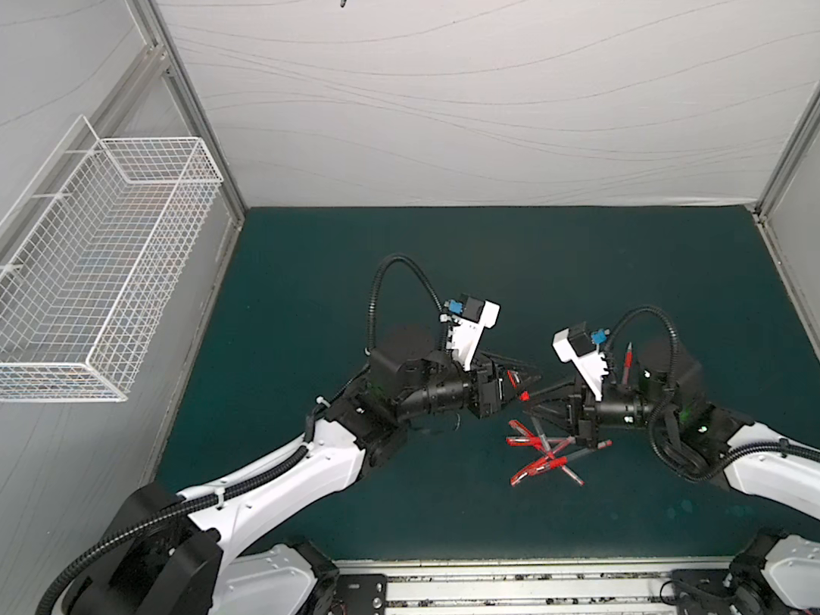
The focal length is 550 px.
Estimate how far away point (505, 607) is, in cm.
76.4
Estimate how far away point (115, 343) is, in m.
0.590
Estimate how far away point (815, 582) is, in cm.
58.5
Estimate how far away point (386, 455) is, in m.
0.623
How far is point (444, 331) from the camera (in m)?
0.683
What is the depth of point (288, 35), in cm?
94.5
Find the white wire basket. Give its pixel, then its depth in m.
(62, 301), 0.690 m
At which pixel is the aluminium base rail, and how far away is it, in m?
(443, 605), 0.763 m
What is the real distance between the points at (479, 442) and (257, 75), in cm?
76.3
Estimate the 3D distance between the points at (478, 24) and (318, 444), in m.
0.711
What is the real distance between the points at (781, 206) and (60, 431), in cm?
137.5
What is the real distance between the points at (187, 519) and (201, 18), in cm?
82.2
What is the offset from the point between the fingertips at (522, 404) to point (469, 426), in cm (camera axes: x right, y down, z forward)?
-7.1, 1.7, -4.1
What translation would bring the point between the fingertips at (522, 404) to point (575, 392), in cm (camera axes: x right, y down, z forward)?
6.4, -2.7, -4.8
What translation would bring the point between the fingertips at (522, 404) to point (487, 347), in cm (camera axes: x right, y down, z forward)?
-4.9, -8.6, -5.5
